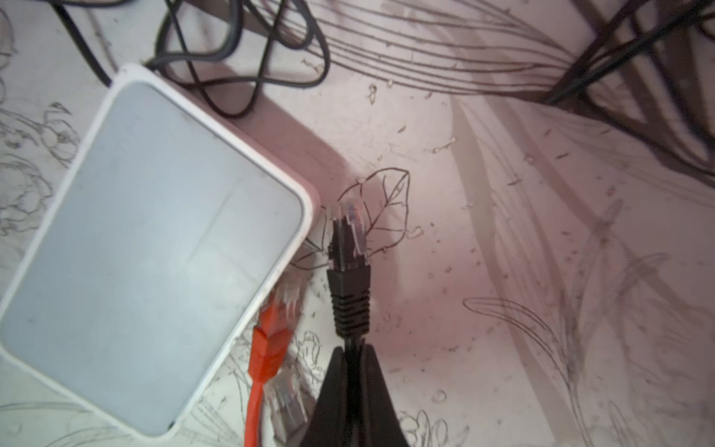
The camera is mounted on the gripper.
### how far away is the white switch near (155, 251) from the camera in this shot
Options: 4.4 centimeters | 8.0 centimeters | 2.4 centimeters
8.0 centimeters

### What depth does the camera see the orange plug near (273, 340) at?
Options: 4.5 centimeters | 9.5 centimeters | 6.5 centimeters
9.5 centimeters

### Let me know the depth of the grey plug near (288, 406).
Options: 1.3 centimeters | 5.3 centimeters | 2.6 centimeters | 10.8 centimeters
10.8 centimeters

